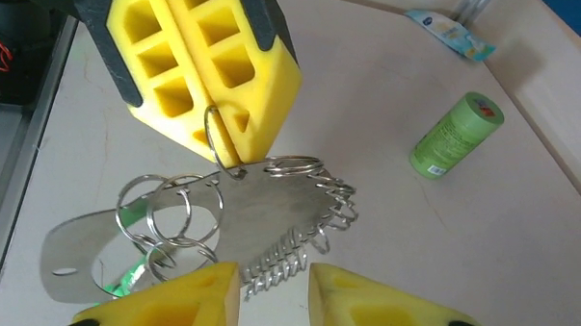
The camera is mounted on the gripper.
Prompt: Does a tool sliding straight from the green cylindrical bottle at pixel (x=456, y=137) to the shiny flat metal tag at pixel (x=263, y=213) move toward the image's right edge?
(A) no (B) yes
Response: (A) no

Prompt: Which side of the green cylindrical bottle at pixel (x=456, y=137), left or right as the camera sees it, would you poke so that it slides closer to the shiny flat metal tag at pixel (x=263, y=213)?
(A) right (B) left
Response: (A) right

